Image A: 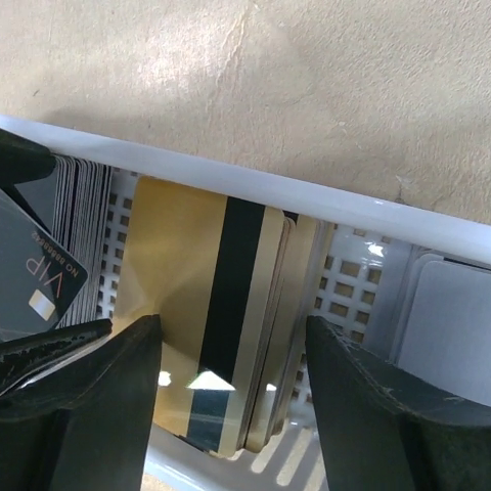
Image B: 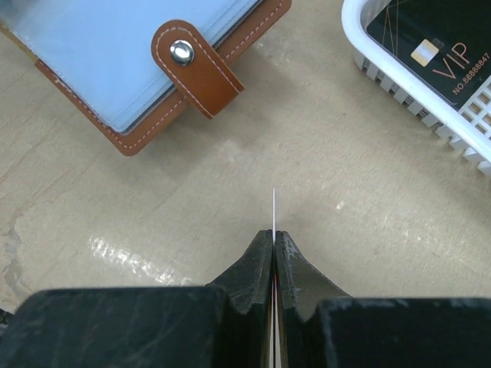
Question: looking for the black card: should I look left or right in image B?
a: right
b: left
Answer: a

